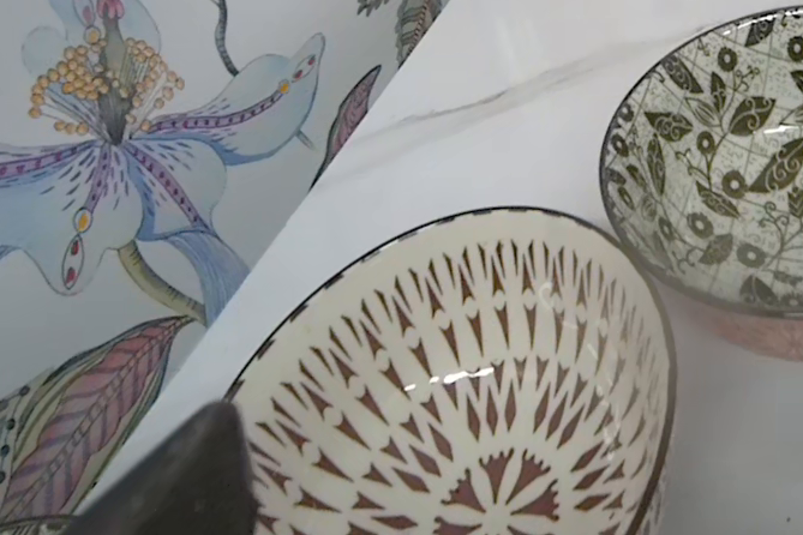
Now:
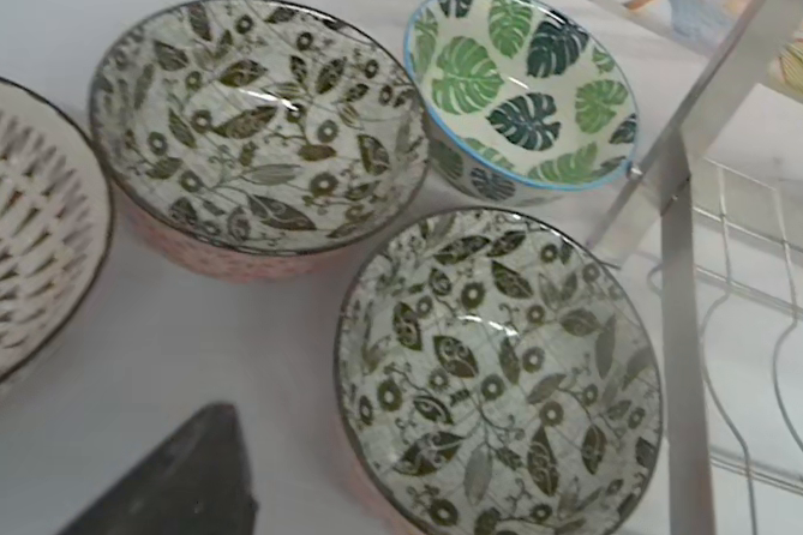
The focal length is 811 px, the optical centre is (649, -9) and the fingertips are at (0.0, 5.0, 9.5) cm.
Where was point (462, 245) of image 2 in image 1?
out of view
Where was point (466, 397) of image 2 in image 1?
out of view
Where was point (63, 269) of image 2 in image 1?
[646, 399]
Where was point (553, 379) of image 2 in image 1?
out of view
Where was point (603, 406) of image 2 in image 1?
out of view
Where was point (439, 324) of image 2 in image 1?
out of view
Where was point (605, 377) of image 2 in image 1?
out of view
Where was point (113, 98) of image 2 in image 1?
[628, 189]
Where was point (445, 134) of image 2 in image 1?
out of view
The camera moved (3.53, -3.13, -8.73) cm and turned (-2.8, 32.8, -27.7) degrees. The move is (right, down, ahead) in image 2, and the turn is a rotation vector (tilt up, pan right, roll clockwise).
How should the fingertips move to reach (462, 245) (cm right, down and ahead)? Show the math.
Match in image 1: out of view, so can't triangulate
Estimated depth ≈ 31.1 cm
Right of the camera ≈ -7.2 cm
Down from the camera ≈ 9.1 cm
From the fingertips = (right, down, depth) − fingertips = (-7.2, 9.1, 31.1) − (0.0, 5.0, 9.5) = (-7.2, 4.1, 21.6) cm
Between the fingers? no
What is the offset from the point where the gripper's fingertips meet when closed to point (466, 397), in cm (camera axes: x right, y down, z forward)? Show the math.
Match in image 1: out of view, so can't triangulate
Estimated depth ≈ 30.7 cm
Right of the camera ≈ -7.0 cm
Down from the camera ≈ 14.4 cm
From the fingertips = (right, down, depth) − fingertips = (-7.0, 14.4, 30.7) − (0.0, 5.0, 9.5) = (-7.0, 9.4, 21.2) cm
Between the fingers? no
